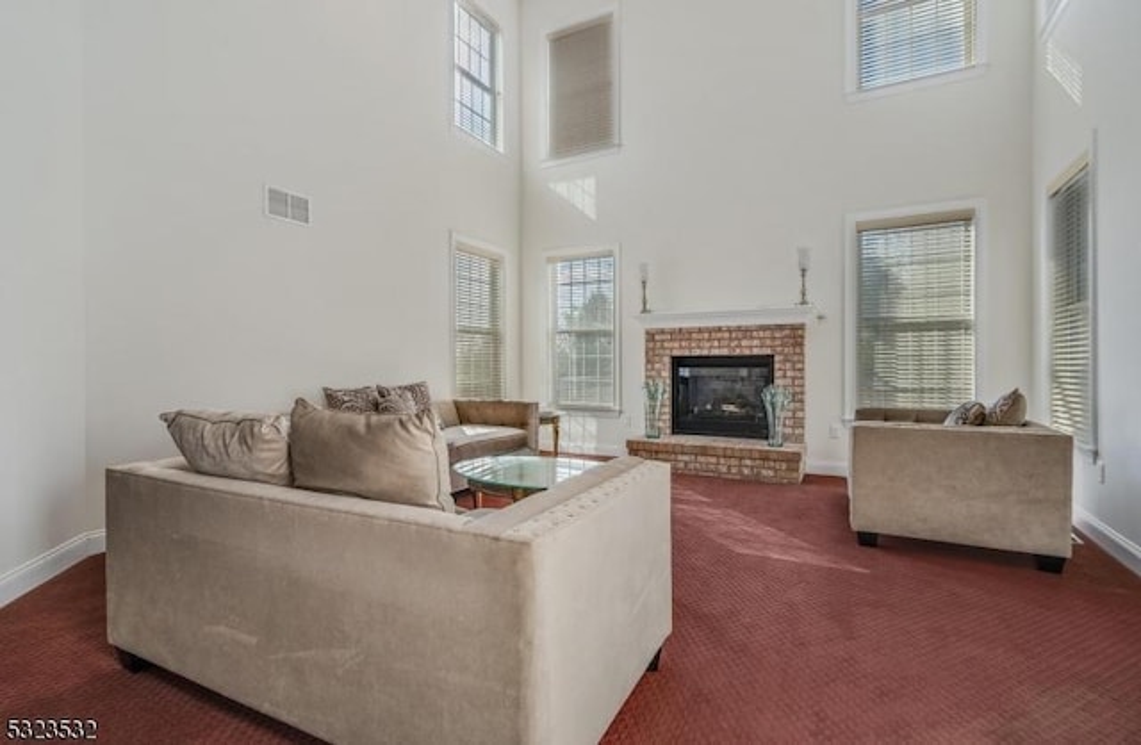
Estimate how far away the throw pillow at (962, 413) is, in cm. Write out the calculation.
Edges: (947, 415), (986, 415)
Actual span ≈ 21.9 cm
Span in pixels = 986 − 947 = 39 px
Focal length ≈ 540 px
Depth = focal length × actual span ÷ span in pixels = 540 × 21.9 ÷ 39 = 303.2 cm
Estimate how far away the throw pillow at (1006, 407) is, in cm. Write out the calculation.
Edges: (987, 408), (1027, 408)
Actual span ≈ 21.4 cm
Span in pixels = 1027 − 987 = 40 px
Depth = focal length × actual span ÷ span in pixels = 540 × 21.4 ÷ 40 = 288.9 cm
